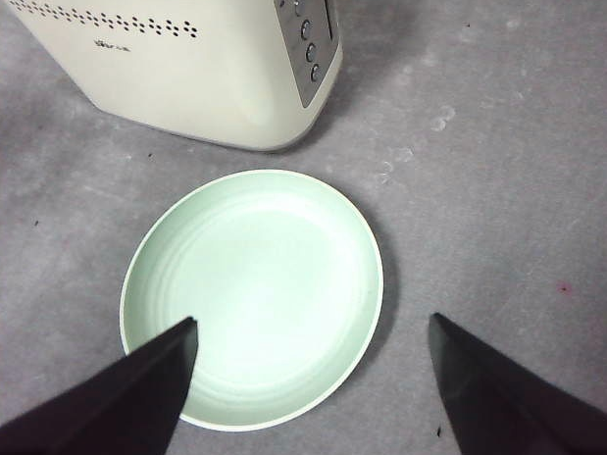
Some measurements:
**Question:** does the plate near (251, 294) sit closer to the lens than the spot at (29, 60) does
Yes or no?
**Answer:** yes

